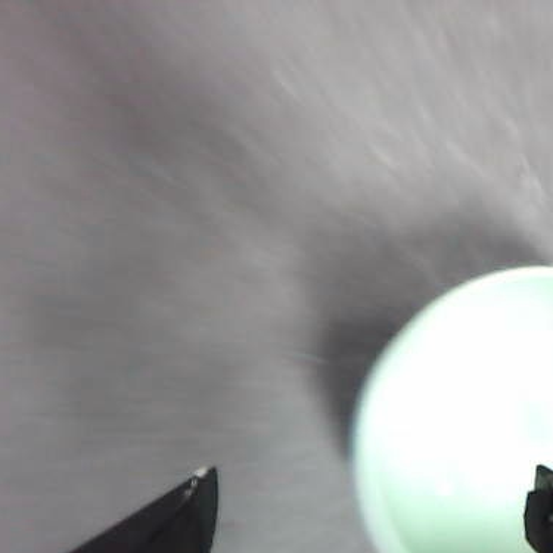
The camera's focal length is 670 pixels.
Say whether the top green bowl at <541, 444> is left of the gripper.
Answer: no
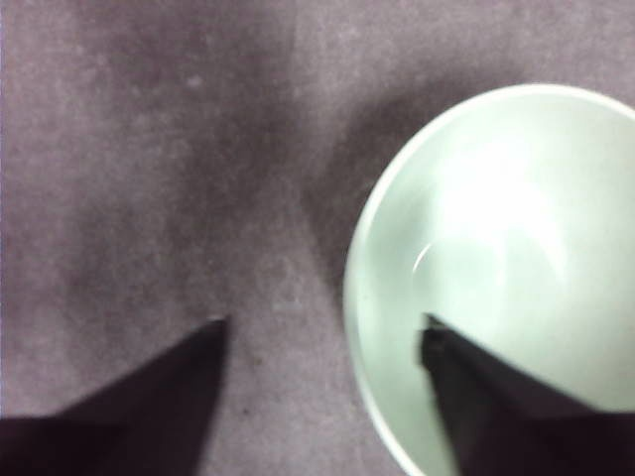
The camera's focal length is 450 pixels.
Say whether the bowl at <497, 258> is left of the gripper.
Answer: no
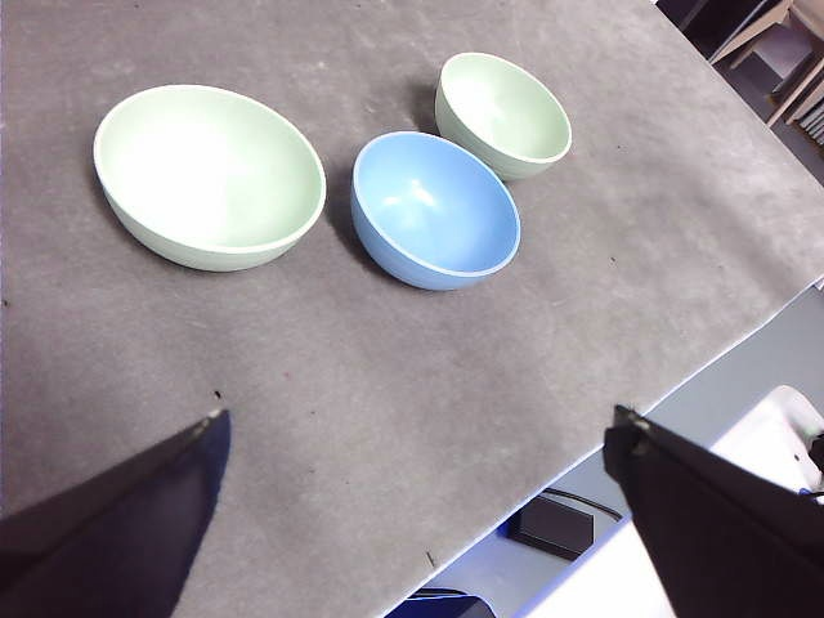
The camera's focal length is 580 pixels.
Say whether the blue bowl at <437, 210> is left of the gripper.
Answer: no
